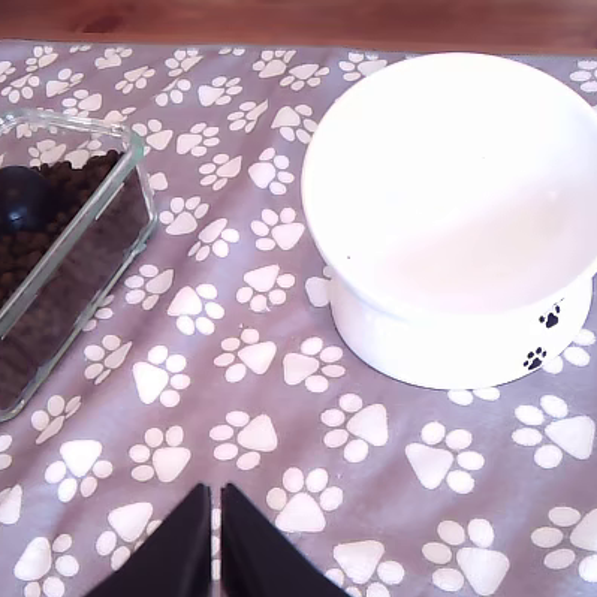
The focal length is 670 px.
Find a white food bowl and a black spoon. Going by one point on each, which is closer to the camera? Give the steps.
White food bowl: pixel (466, 180), depth ~ 31.5 cm
Black spoon: pixel (17, 193), depth ~ 38.8 cm
Comparison: 31.5 < 38.8
Answer: white food bowl
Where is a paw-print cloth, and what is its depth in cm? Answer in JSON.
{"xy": [491, 515], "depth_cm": 27.6}
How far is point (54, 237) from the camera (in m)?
0.383
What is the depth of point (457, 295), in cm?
27.7
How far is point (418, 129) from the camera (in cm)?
31.1
